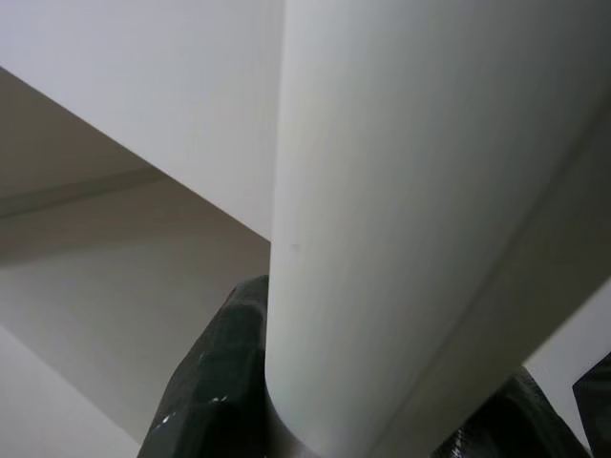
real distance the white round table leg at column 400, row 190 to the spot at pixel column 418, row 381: 3.3cm
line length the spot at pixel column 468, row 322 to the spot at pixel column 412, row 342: 0.9cm
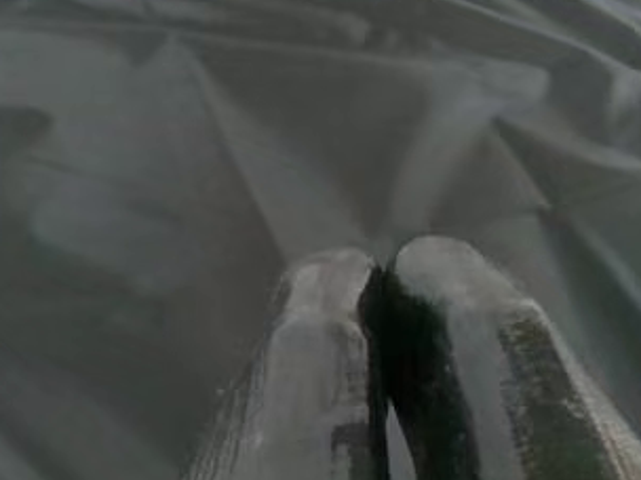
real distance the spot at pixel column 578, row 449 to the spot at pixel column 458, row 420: 0.9cm
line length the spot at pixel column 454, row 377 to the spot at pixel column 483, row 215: 49.1cm
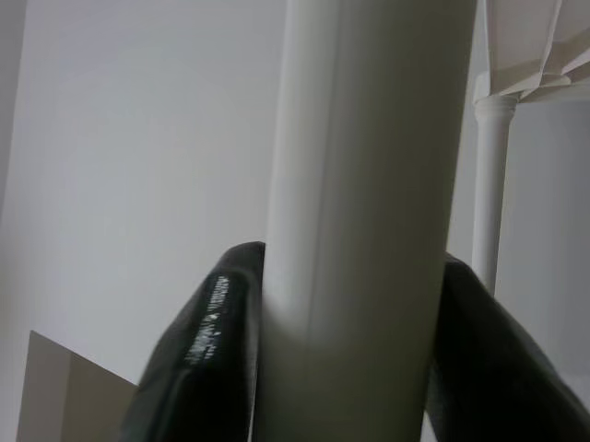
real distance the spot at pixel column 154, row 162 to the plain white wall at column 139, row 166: 4.3cm
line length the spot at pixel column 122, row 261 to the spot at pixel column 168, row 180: 22.0cm
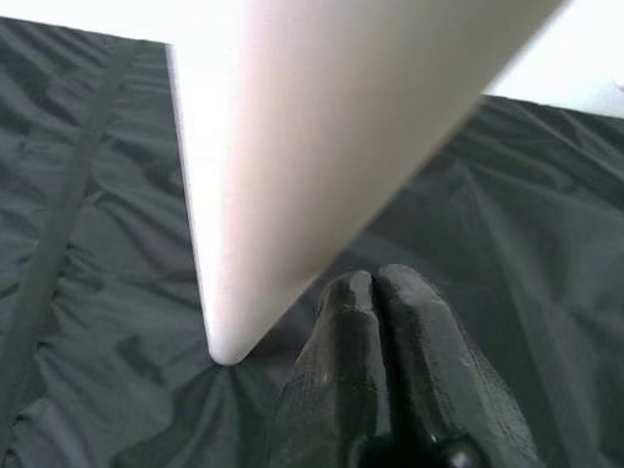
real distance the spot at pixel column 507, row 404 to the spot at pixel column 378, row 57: 5.5cm
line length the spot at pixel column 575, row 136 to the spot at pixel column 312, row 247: 59.0cm
